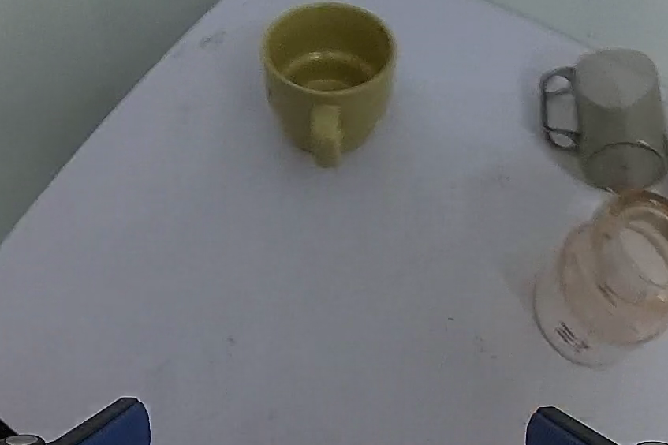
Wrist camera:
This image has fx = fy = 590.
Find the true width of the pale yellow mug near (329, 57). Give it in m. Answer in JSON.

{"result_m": 0.081}

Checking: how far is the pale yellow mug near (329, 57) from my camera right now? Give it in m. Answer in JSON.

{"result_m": 0.415}

